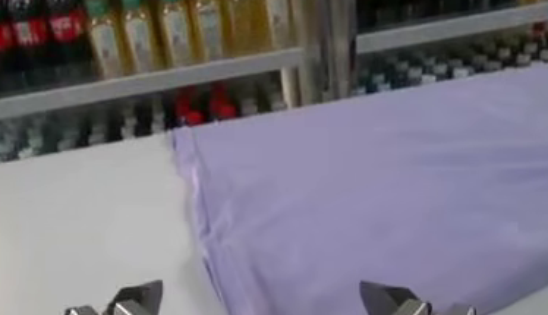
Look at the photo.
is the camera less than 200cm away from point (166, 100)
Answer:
yes
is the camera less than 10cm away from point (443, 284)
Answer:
no
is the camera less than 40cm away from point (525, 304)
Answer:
yes
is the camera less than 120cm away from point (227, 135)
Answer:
yes
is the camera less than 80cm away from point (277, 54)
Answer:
no
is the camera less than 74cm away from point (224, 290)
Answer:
yes
